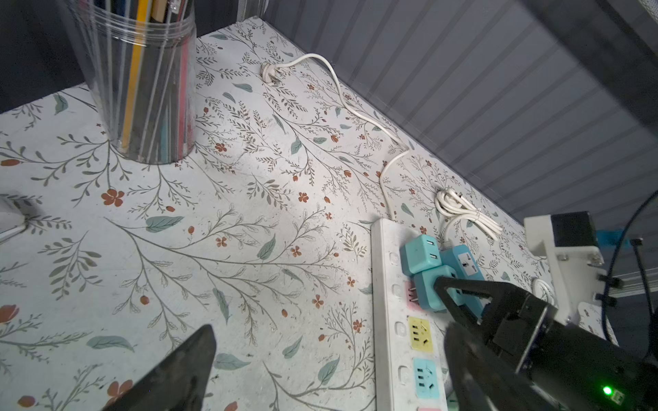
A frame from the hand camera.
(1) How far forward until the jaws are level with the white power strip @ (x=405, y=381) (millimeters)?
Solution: 80 millimeters.
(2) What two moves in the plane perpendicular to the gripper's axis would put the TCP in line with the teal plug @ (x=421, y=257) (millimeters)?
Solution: 118 millimeters to the right; 96 millimeters down.
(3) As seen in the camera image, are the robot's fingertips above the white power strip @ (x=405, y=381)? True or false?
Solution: True.
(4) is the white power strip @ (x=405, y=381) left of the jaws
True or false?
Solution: False.
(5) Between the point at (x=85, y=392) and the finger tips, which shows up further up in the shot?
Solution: The finger tips.
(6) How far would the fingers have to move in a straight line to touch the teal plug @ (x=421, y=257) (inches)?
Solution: 9 inches.
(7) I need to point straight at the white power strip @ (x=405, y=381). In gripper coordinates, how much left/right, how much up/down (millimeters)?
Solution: 83 millimeters to the right; 181 millimeters down.
